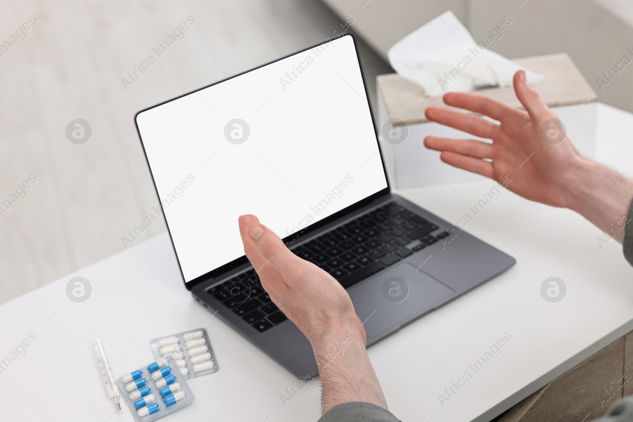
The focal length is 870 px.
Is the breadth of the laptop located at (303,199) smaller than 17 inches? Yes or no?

yes

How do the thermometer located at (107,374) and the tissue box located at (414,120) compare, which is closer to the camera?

the thermometer

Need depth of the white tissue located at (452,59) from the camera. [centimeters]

around 114.2 centimeters

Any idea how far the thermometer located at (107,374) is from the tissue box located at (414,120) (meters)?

around 0.476 meters

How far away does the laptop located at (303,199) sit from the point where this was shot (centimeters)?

around 96.2 centimeters

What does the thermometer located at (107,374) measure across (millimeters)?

around 10 millimeters

